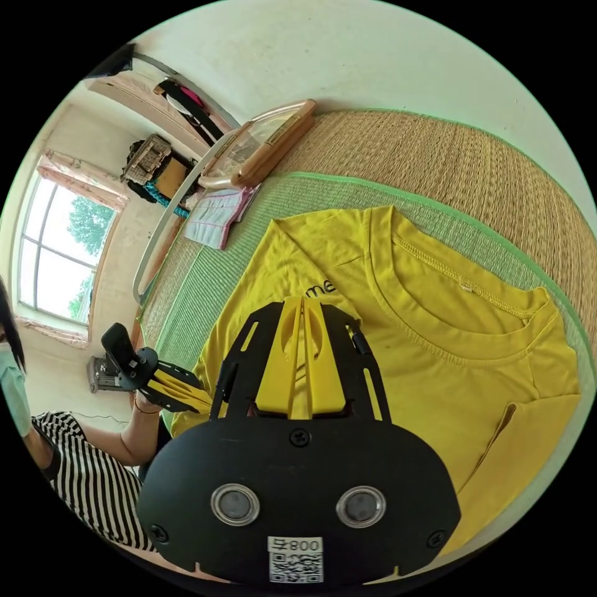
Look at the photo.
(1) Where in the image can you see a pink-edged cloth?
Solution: (214,217)
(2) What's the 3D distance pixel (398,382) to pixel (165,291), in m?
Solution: 0.816
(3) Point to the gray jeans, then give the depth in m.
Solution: not visible
